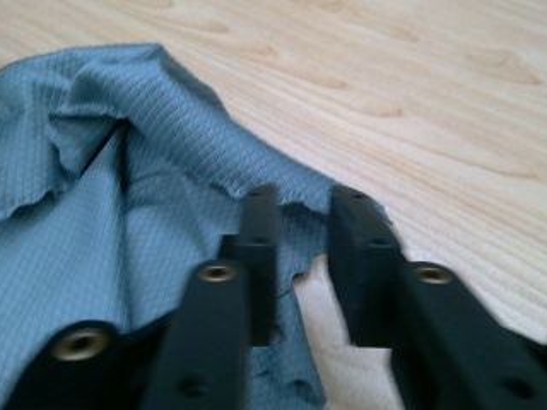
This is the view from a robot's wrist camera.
For this image, determine the depth of the surface at (250, 105). Give it in centimetres. -> About 19.2 centimeters
What's the depth to the surface at (55, 134) in centimetres? -> About 15.1 centimeters
Camera-wise, the cloth at (67, 212) or the surface at (317, 127), which is closer? -> The cloth at (67, 212)
Am I right that the surface at (462, 292) is closer to the camera than the surface at (14, 328), or not? True or false? -> True
In terms of distance from the camera, does the surface at (387, 105) exceed the surface at (200, 195)? True or false? -> True
